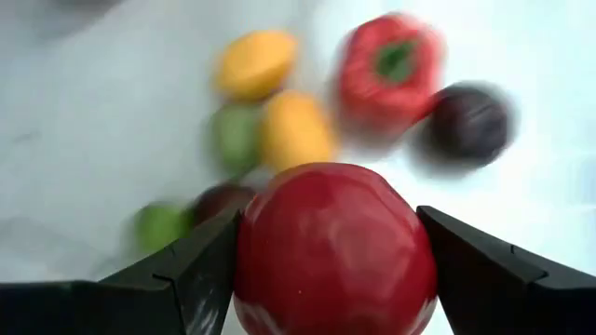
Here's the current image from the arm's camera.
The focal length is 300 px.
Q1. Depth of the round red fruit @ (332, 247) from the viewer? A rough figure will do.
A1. Around 7 cm.

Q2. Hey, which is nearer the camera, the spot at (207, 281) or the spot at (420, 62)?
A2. Should be the spot at (207, 281).

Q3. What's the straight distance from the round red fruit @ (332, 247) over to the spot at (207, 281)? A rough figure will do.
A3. About 3 cm apart.

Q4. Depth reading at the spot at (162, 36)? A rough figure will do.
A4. I'd say 29 cm.

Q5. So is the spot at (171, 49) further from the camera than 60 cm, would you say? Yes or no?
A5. no

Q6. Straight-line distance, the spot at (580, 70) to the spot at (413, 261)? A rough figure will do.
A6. About 30 cm, straight-line.

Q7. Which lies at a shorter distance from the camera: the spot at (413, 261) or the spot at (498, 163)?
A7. The spot at (413, 261) is in front.

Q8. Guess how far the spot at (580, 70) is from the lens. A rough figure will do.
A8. Roughly 26 cm from the viewpoint.

